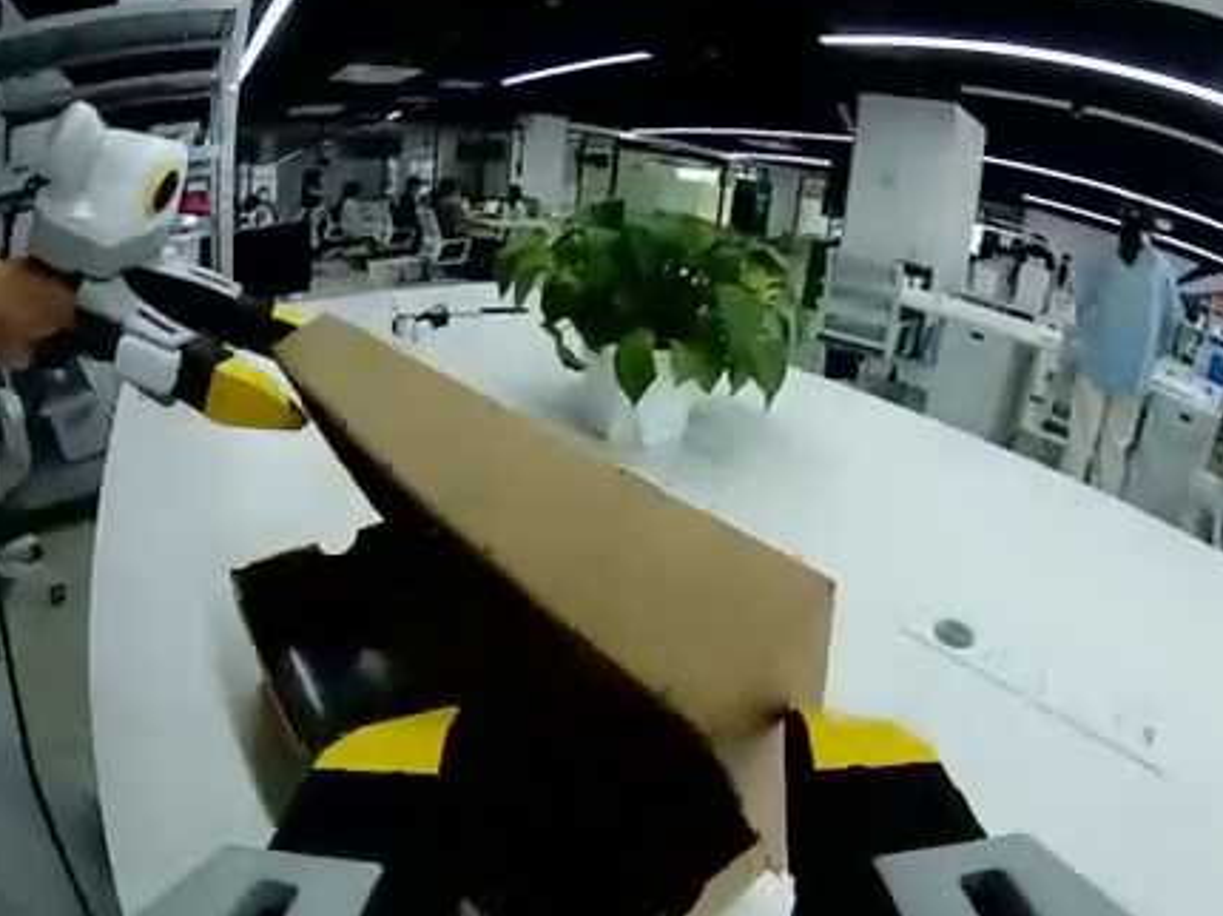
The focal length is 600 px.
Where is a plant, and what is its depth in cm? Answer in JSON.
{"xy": [664, 308], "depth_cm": 63.3}
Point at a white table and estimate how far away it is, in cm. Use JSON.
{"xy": [1076, 721], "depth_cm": 33.3}
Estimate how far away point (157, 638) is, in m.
0.336
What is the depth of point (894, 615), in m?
0.462
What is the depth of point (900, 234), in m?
4.822
